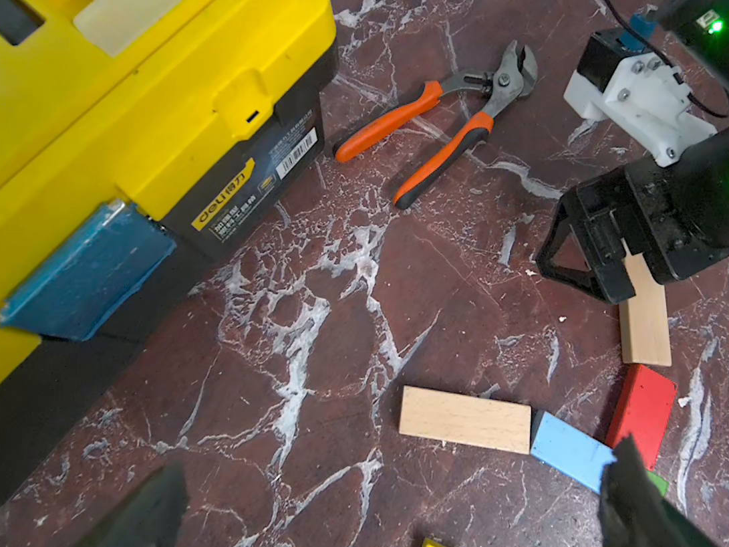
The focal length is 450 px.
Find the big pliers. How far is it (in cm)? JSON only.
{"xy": [508, 83], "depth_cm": 39.8}
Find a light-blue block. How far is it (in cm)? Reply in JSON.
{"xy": [566, 449], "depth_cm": 30.6}
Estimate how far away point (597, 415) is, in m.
0.328
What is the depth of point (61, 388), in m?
0.255
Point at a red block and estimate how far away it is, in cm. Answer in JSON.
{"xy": [642, 415], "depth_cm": 31.5}
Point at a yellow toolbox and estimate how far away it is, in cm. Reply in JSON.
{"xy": [37, 111], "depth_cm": 18.6}
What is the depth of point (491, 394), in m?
0.330
